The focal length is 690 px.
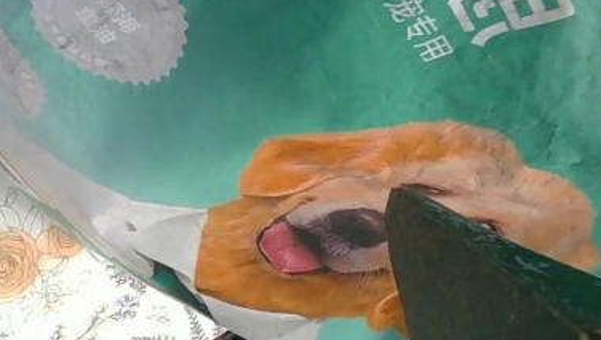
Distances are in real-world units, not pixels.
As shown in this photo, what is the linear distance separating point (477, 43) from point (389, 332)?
0.128m

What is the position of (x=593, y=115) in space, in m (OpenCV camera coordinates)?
(0.060, -0.012, 0.152)

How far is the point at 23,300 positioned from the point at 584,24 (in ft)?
1.140

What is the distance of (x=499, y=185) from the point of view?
176 mm

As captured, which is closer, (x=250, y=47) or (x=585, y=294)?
(x=585, y=294)

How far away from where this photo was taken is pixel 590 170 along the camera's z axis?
0.166 meters

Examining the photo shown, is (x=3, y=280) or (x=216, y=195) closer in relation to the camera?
(x=216, y=195)

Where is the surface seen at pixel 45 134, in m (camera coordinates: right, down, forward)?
(-0.079, -0.011, 0.203)

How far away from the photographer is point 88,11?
0.160 m

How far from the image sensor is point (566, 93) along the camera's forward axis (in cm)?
15.0

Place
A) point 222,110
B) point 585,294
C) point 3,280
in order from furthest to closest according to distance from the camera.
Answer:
point 3,280 > point 222,110 > point 585,294

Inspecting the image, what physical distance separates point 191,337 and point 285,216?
11.24 inches

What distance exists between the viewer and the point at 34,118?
20.1cm

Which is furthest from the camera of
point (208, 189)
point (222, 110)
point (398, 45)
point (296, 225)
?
point (296, 225)

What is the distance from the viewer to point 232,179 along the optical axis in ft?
0.639

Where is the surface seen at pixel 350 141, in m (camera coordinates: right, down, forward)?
(0.011, -0.007, 0.170)

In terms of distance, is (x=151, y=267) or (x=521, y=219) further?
(x=151, y=267)

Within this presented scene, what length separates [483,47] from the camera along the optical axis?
145 mm

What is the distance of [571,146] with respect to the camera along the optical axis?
0.528ft

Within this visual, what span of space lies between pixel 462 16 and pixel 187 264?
0.136m

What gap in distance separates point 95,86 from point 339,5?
75 millimetres

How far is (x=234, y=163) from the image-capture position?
18.6cm

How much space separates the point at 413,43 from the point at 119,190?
0.354 ft
